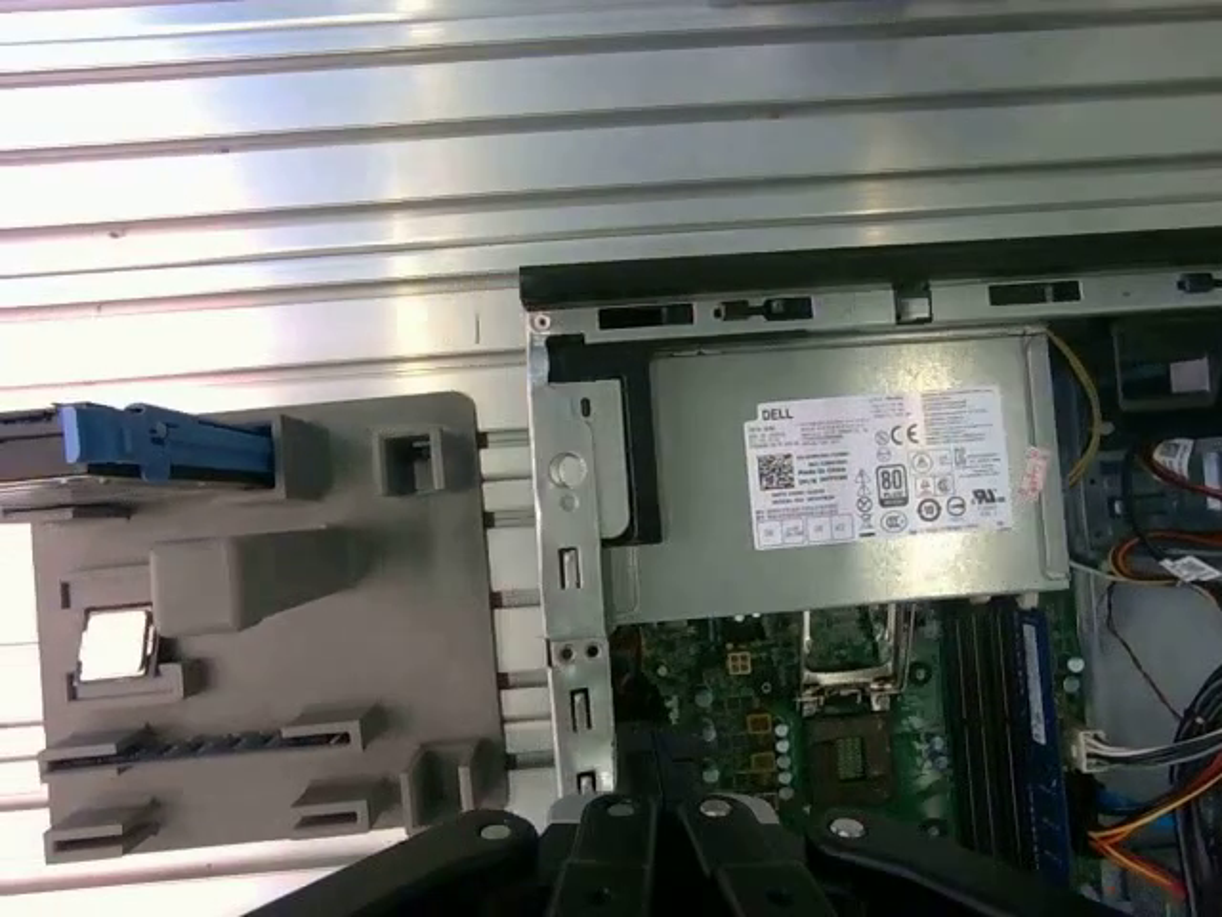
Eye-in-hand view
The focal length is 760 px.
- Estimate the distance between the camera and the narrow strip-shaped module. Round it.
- About 35 centimeters.
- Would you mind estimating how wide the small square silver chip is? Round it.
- About 3 centimeters.
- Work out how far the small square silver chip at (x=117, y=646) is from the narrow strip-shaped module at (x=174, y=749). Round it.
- About 6 centimeters.
